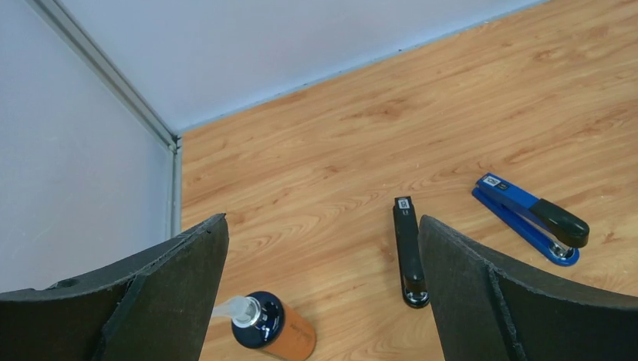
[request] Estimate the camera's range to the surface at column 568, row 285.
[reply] Approximately 3.0 inches.
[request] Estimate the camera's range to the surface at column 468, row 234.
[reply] Approximately 18.2 inches.
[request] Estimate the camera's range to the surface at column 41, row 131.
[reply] Approximately 17.5 inches.
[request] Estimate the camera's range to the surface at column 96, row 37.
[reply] Approximately 23.4 inches.
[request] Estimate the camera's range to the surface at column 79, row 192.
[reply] Approximately 18.5 inches.
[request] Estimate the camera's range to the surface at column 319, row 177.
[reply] Approximately 23.0 inches.
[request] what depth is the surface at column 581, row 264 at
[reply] Approximately 16.0 inches.
